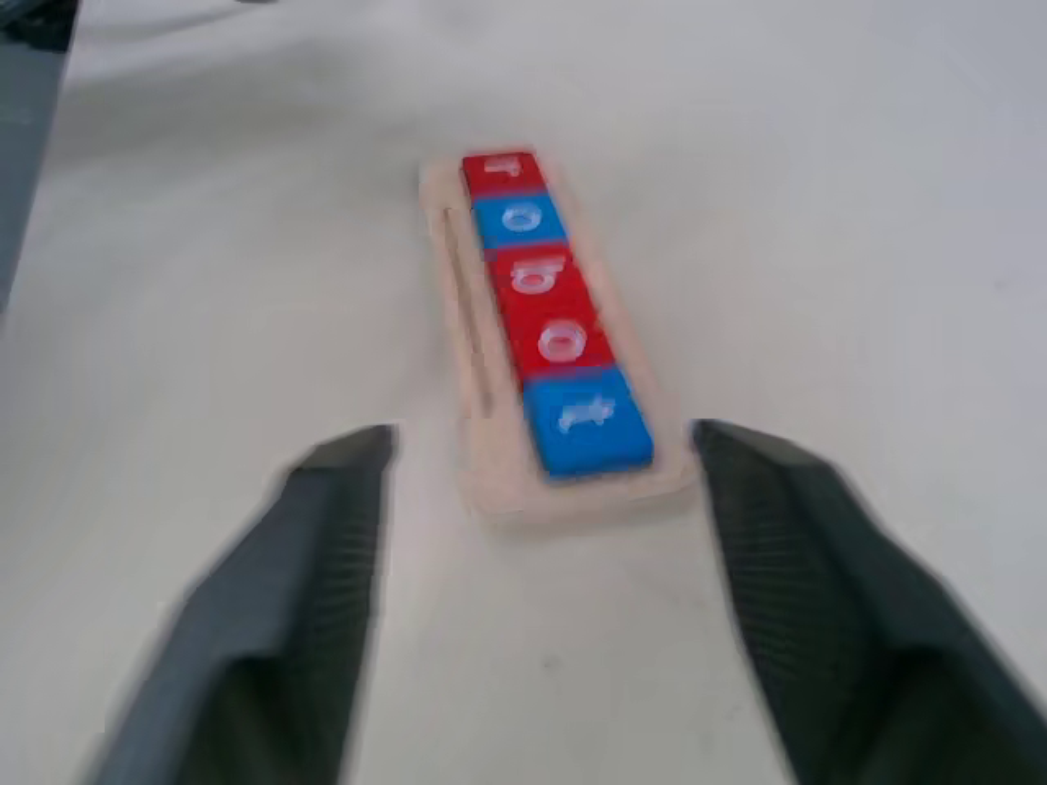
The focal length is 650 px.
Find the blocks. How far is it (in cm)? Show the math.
Pixel: (542, 313)
Edge pixels: (504, 327), (594, 302)
Span in pixels = sqrt((594 - 504)**2 + (327 - 302)**2) = 93 px
Actual span ~ 3.0 cm
Depth = focal length * actual span / span in pixels = 650 * 3.0 / 93 = 21.0 cm
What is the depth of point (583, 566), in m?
0.169
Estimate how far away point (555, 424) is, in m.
0.180
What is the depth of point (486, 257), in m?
0.223
